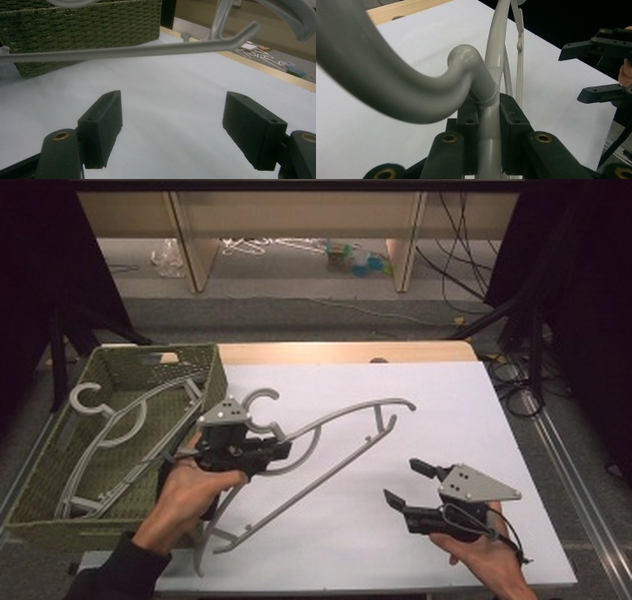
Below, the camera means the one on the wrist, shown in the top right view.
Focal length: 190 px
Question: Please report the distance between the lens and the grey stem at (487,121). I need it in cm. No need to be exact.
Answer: 9 cm from the camera.

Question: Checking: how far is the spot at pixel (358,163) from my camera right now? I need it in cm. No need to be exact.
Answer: 23 cm or so.

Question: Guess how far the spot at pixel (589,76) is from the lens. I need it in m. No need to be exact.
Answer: Depth: 0.48 m.

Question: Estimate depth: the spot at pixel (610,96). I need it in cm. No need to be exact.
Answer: It's roughly 21 cm from the lens.

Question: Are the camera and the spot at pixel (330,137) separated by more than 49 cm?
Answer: no

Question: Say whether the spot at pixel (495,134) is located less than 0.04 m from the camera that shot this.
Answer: no

